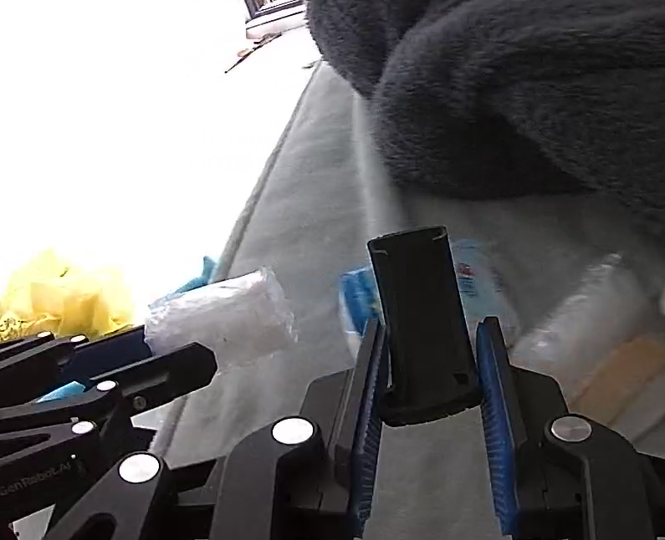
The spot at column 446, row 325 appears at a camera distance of 0.118 m.
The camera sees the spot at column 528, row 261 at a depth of 0.252 m.
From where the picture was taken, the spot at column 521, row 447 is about 0.076 m away.
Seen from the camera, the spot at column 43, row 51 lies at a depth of 1.130 m.
